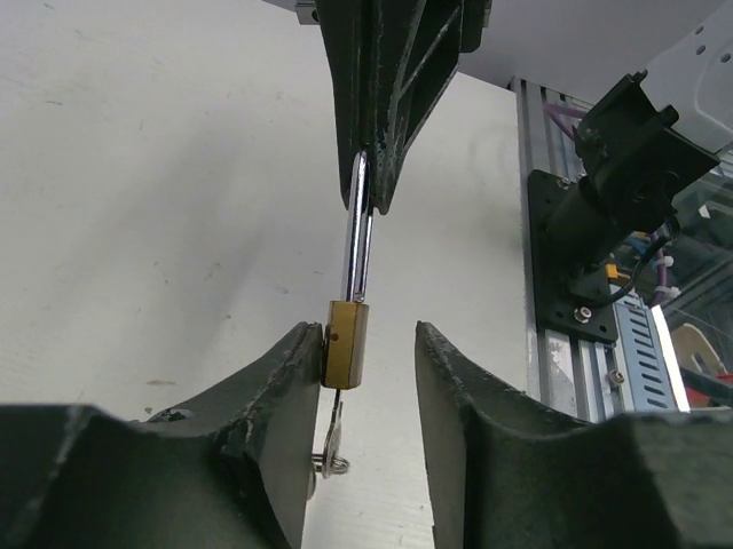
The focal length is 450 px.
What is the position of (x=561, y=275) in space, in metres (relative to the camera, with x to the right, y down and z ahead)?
(0.169, -0.003, 0.388)

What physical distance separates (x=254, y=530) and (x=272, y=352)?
45 millimetres

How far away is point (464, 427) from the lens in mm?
75

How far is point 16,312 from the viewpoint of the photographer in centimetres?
25.8

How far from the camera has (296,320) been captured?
303mm

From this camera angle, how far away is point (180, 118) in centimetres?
38.8

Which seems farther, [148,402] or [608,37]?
[608,37]

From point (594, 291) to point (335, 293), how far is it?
224 millimetres

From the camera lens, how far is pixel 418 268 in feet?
1.177

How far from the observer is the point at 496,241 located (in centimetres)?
40.1

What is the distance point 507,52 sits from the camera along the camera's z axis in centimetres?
58.8

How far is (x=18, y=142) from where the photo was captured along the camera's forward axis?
32.9 cm

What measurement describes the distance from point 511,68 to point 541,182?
0.769ft

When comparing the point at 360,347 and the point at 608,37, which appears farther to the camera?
the point at 608,37

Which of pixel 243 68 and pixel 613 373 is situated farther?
pixel 243 68

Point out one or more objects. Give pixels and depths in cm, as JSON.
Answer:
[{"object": "steel shackle", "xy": [357, 229], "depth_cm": 15.0}]

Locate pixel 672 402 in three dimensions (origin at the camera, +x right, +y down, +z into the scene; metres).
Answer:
(0.240, 0.097, 0.349)

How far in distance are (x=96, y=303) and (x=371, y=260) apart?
18.9 centimetres
